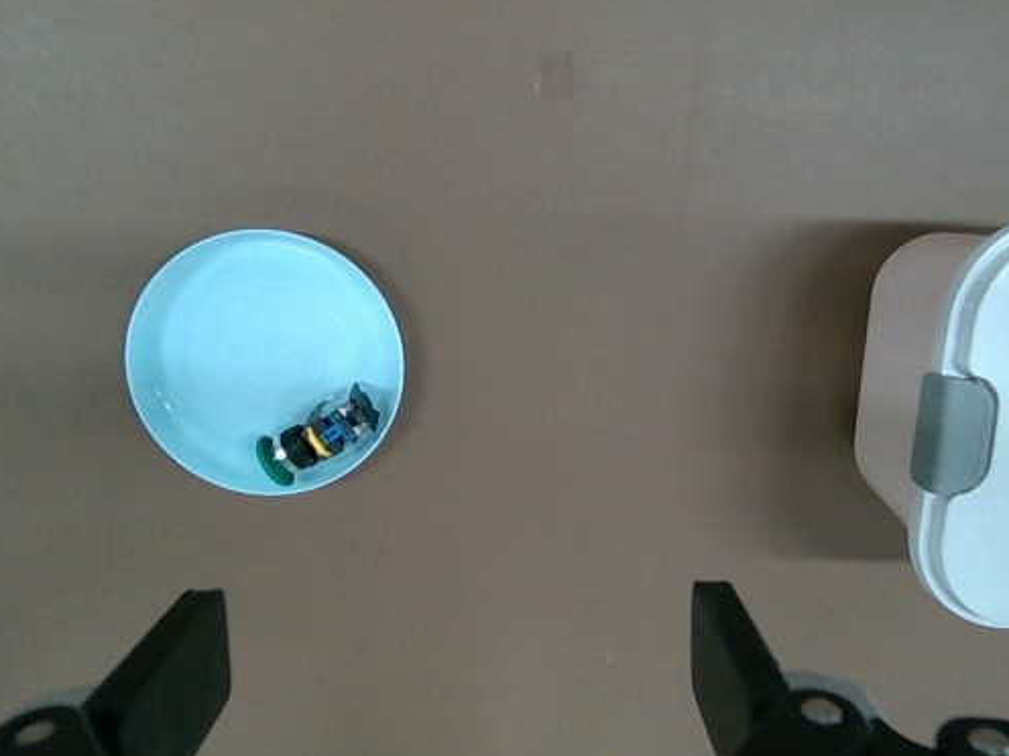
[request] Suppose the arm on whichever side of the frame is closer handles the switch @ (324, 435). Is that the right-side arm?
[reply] No.
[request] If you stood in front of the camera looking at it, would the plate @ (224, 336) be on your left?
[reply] No.
